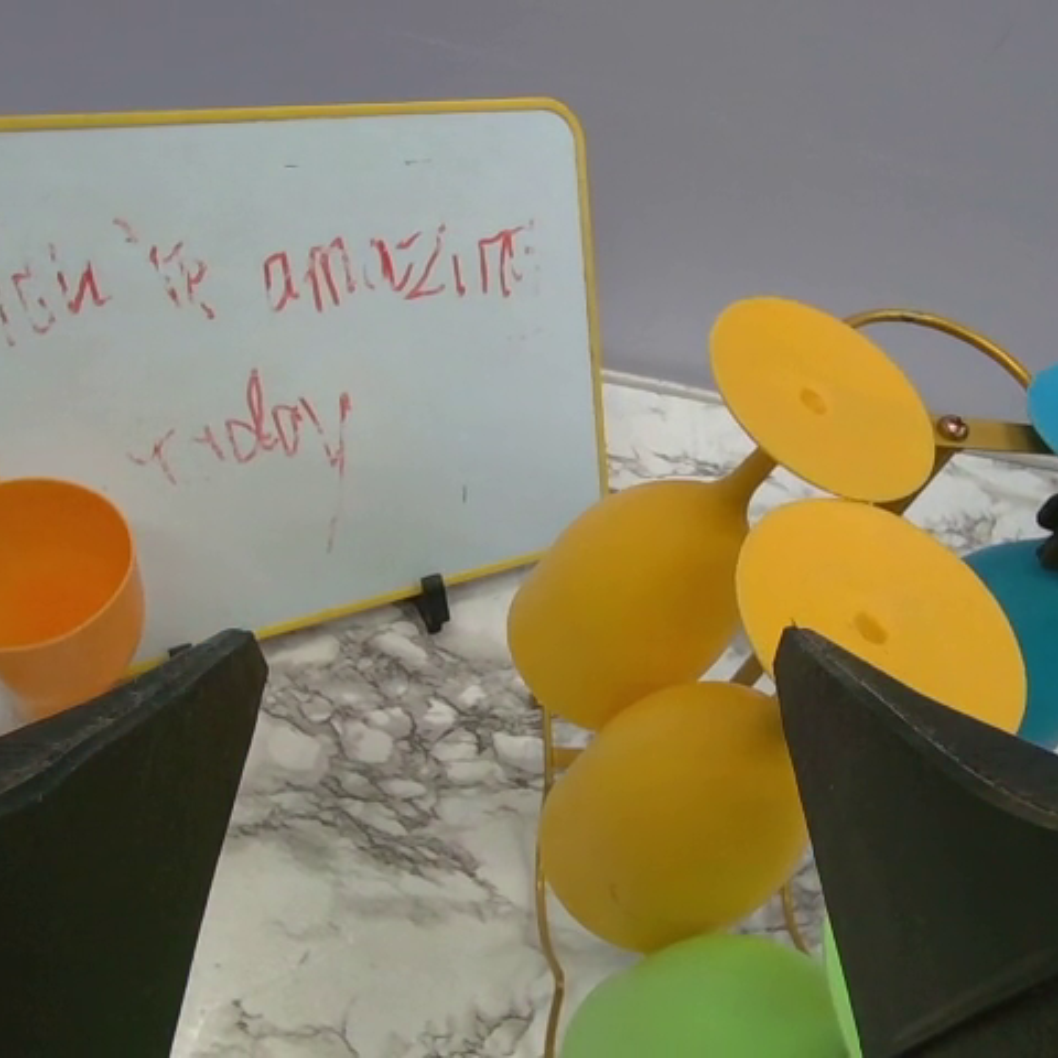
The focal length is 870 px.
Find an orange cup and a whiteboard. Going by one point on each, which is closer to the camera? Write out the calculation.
Orange cup: at (25, 571), depth ≈ 39.6 cm
Whiteboard: at (294, 329), depth ≈ 46.5 cm
Compare the depths: 39.6 < 46.5
Closer: orange cup
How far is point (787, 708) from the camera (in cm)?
14.5
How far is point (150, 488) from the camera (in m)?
0.452
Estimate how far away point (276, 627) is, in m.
0.506
